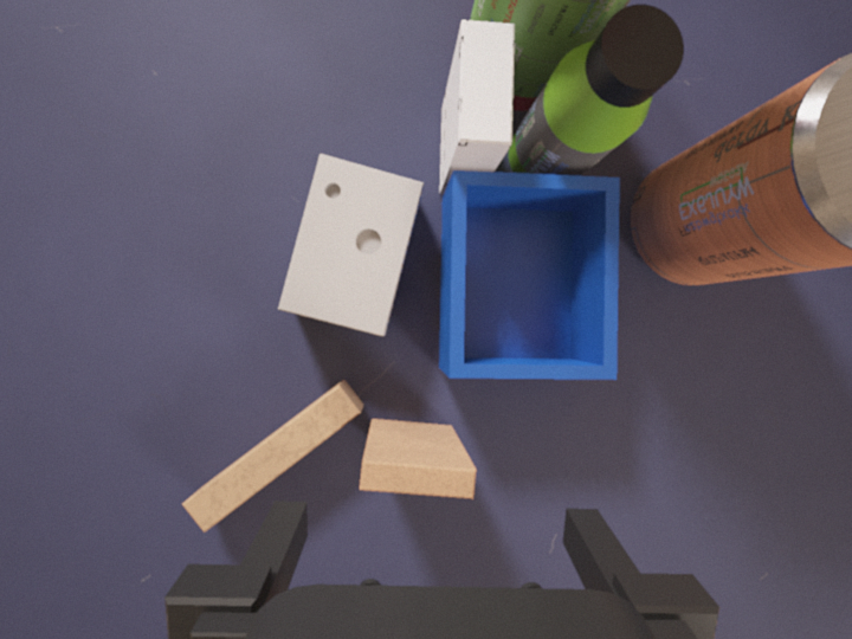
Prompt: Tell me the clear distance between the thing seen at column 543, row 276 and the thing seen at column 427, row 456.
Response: approx. 1.2 inches

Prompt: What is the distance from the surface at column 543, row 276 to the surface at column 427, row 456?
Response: approx. 4.7 inches

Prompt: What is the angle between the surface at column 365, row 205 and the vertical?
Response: approx. 90°

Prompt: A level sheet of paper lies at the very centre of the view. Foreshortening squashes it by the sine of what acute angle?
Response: approx. 86°

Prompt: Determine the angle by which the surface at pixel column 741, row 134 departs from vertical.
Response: approx. 1°

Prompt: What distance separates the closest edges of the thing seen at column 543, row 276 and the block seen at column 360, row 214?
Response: approx. 0.5 inches

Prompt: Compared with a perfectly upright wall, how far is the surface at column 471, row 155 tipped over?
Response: approx. 0°

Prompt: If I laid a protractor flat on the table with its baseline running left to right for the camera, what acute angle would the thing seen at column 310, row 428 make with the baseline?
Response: approx. 37°

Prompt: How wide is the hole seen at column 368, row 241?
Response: approx. 0.5 inches

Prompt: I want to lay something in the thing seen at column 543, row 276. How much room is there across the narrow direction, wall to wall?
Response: approx. 2.6 inches

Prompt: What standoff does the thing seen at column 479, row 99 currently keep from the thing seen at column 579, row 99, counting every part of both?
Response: approx. 0.7 inches

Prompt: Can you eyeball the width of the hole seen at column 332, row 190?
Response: approx. 0.3 inches

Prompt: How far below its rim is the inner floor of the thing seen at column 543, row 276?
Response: approx. 1.5 inches

